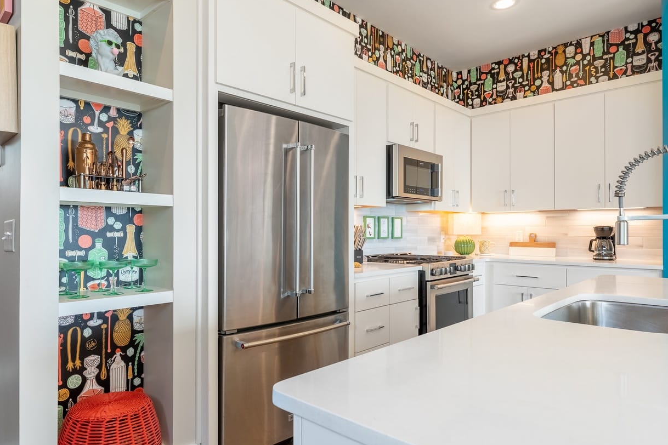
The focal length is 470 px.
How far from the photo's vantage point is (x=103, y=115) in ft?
7.12

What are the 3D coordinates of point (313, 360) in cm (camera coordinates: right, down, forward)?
(-11, 76, 255)

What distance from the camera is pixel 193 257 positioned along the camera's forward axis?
2.12 metres

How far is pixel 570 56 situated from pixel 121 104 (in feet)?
13.0

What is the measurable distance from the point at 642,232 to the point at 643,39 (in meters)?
1.59

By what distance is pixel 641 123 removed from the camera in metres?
3.79

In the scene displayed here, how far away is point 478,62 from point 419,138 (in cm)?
145

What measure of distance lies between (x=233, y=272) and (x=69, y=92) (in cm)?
106

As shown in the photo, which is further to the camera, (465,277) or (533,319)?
(465,277)

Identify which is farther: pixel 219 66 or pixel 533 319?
pixel 219 66

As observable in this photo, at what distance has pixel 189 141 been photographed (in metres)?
2.12

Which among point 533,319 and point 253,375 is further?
point 253,375

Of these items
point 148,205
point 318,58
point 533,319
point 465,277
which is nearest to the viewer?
point 533,319

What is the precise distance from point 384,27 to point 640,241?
2821mm

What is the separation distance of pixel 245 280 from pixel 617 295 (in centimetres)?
157

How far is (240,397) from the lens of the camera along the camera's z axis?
7.22 feet

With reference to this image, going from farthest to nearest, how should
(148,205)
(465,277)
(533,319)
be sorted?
(465,277), (148,205), (533,319)

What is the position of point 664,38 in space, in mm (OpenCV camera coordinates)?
(2322, -1295, 3386)

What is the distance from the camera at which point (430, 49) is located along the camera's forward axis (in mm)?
4513

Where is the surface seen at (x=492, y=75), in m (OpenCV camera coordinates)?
(1.62, -1.50, 4.89)

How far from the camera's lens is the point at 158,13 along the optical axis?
7.18 feet

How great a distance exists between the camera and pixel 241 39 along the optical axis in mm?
2264

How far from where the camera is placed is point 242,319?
7.25 feet
